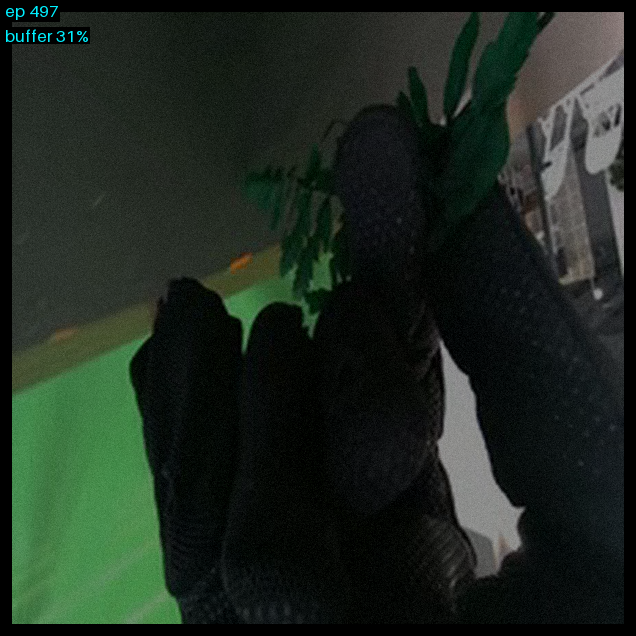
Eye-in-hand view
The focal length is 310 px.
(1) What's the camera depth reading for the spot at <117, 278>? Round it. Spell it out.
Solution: Twenty-four centimetres.
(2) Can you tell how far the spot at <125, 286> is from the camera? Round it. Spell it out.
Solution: Twenty-six centimetres.
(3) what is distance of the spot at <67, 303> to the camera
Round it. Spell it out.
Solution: Twenty-three centimetres.
